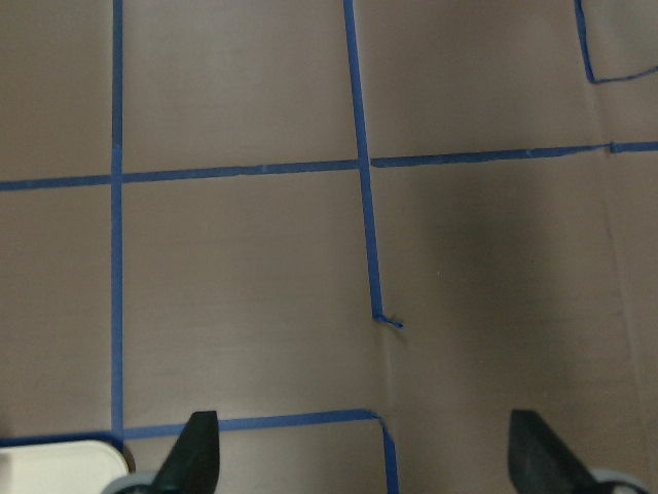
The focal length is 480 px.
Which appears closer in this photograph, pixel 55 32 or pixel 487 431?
pixel 487 431

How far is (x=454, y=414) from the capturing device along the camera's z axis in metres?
0.435

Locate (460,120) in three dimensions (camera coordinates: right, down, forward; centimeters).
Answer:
(13.0, -13.0, 48.4)

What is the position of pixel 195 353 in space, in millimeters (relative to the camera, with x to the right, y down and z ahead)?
(-124, 96, 437)

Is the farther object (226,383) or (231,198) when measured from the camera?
(231,198)

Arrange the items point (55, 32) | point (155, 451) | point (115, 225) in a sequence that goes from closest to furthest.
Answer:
point (155, 451), point (115, 225), point (55, 32)

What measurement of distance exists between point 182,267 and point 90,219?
0.326 ft

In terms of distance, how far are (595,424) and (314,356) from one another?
26.7 cm

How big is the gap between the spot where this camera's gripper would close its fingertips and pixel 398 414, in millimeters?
292

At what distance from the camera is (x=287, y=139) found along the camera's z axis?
0.474 meters

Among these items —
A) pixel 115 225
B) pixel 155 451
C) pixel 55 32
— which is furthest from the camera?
pixel 55 32

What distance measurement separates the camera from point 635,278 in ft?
1.517

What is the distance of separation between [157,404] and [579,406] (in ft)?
1.264

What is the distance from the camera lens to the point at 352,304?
0.448 meters

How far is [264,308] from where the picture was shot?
1.461ft

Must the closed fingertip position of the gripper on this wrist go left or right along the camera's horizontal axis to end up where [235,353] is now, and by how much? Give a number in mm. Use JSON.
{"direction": "left", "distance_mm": 100}

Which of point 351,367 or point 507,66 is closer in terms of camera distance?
point 351,367

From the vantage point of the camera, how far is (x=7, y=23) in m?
0.486

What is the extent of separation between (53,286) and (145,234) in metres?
0.095

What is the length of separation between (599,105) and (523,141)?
0.093 metres

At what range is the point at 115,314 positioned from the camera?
1.442ft

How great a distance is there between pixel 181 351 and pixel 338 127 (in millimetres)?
263

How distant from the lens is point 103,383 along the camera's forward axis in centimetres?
42.9

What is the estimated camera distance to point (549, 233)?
46.7cm

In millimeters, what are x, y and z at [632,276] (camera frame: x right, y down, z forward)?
(293, 27, 463)

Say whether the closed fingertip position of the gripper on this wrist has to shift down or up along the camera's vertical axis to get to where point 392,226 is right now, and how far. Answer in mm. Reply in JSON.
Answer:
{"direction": "up", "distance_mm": 79}

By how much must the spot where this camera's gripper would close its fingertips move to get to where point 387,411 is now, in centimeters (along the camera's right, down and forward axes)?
(3.8, 9.0, 27.3)
